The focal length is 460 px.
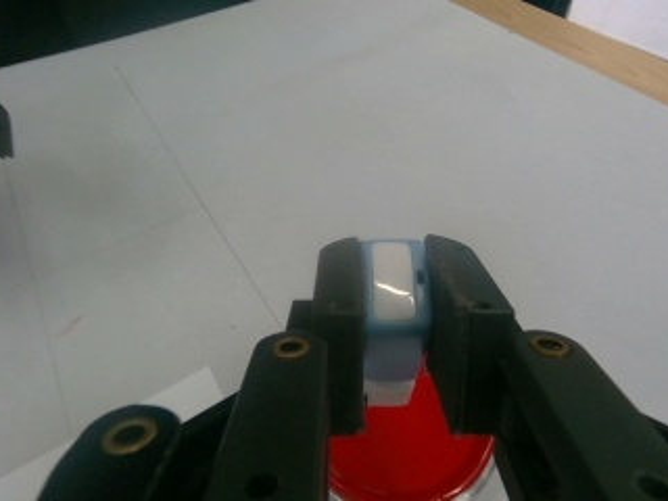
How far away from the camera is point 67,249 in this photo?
0.807 feet

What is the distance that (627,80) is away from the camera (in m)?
0.349

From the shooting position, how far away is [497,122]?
11.62 inches

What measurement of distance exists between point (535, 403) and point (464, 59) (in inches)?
13.56

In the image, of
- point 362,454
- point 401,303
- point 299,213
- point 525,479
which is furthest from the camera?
point 299,213

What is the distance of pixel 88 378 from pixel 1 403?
0.034 m

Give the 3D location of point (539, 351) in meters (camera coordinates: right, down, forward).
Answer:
(0.031, 0.015, 0.068)

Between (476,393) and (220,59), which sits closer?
(476,393)

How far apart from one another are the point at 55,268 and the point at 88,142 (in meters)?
0.107

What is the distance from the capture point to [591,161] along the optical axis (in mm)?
264

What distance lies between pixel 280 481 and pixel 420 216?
20.9cm

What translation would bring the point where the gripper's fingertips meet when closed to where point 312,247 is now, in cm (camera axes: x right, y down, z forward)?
(-2.4, -0.8, 12.4)

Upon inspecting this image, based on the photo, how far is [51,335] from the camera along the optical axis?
0.694 ft

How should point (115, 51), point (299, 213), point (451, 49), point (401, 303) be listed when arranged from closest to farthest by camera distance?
point (401, 303) → point (299, 213) → point (451, 49) → point (115, 51)

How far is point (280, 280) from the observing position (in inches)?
8.79

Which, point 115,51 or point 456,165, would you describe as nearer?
point 456,165

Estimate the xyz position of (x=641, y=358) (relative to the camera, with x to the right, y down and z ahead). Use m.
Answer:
(0.130, 0.045, 0.184)

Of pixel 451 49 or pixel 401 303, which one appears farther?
pixel 451 49

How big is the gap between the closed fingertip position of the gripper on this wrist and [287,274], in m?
0.119

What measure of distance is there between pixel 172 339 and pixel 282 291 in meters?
0.054

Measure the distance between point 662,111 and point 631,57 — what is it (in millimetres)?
116

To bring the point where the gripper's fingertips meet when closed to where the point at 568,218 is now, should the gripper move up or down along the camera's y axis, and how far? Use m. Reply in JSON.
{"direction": "up", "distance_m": 0.024}

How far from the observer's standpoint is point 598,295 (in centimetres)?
20.6

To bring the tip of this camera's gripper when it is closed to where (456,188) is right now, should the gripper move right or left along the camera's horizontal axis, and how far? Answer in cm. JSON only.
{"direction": "right", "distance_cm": 5.7}

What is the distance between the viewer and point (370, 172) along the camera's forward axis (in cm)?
27.1

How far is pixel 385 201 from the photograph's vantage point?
254 mm

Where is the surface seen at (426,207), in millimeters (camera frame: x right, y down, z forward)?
(52, -24, 249)
